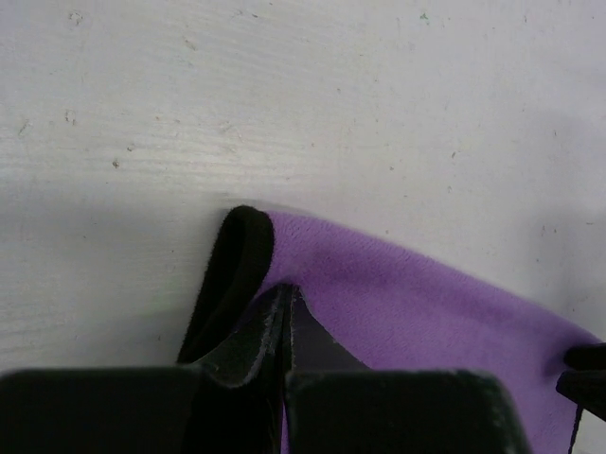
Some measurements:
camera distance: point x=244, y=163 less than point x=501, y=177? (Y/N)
Y.

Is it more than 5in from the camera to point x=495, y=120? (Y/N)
Y.

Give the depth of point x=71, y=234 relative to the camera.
Around 4.5in.

